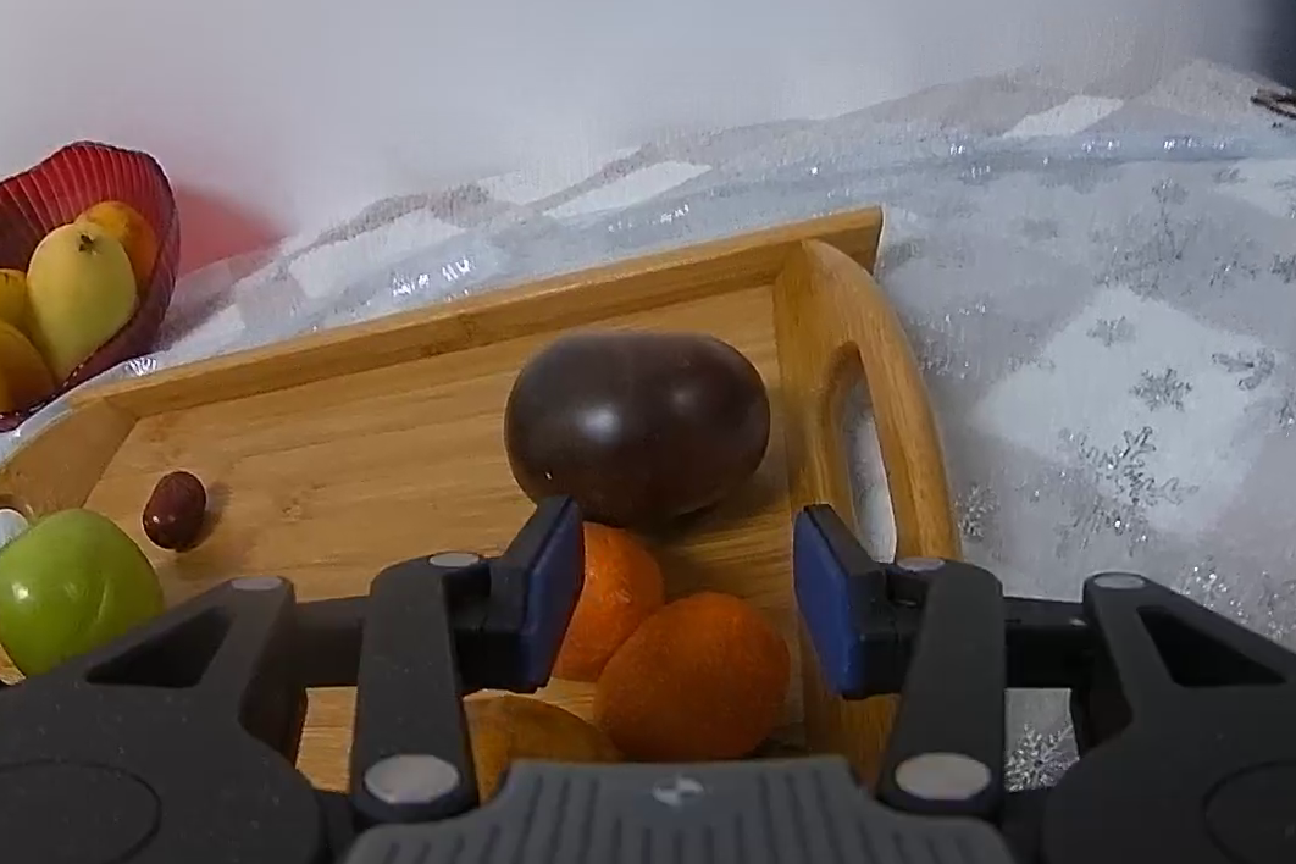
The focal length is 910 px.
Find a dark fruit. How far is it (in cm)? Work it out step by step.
Position in the image: (647, 426)
Endpoints: (504, 425), (767, 433)
Size in pixels = sqrt((767 - 504)**2 + (433 - 425)**2) = 263 px
True size ~ 6.3 cm
Distance = focal length * true size / size in pixels = 910 * 6.3 / 263 = 21.8 cm
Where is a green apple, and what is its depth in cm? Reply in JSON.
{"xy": [71, 580], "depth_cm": 20.5}
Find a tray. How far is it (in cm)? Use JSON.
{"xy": [342, 454], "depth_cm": 30.3}
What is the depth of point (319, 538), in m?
0.27
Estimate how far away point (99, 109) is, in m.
0.57
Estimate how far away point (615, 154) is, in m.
0.58
